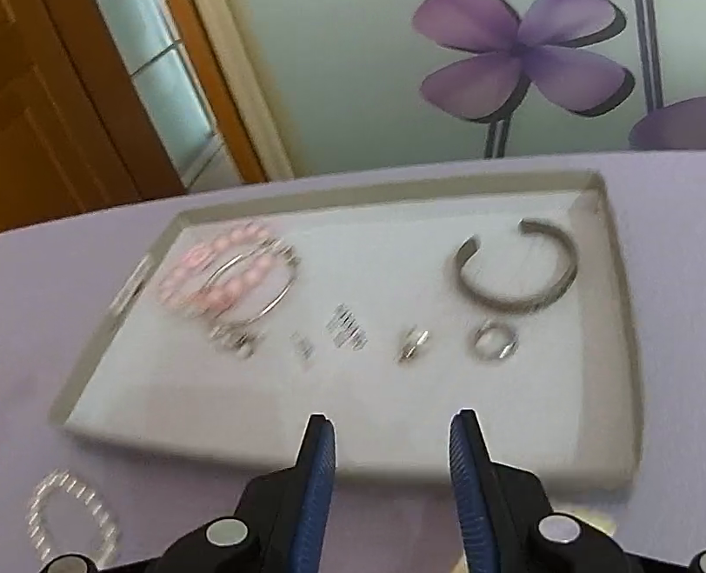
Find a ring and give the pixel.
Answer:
(495, 343)

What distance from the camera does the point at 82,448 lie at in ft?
0.920

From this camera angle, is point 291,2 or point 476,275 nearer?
point 476,275

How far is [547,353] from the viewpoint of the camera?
0.238m

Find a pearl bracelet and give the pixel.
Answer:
(72, 513)

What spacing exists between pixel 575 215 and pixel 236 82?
58.2cm

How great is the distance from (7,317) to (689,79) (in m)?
0.823

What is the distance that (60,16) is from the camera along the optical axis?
1.408 meters

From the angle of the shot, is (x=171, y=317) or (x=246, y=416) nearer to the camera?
(x=246, y=416)

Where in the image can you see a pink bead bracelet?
(207, 265)

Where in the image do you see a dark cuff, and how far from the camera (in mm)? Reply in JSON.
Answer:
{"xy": [515, 273], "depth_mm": 279}

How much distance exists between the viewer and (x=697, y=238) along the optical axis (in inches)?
10.21

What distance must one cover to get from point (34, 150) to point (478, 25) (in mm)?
1361

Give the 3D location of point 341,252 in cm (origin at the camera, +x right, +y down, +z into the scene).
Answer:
(-0.7, -2.1, 33.4)

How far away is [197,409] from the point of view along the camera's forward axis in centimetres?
27.6

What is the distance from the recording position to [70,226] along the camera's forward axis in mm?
516

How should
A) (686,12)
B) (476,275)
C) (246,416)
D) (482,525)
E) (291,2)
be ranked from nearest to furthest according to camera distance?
(482,525)
(246,416)
(476,275)
(686,12)
(291,2)

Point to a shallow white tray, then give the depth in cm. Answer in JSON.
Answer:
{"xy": [600, 353], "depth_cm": 22.7}

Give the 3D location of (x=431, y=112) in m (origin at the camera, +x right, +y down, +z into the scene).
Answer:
(0.106, -0.241, 0.710)

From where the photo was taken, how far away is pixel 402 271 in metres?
0.306

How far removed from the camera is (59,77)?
1.435 meters

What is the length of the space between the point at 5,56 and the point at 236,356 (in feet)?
4.976
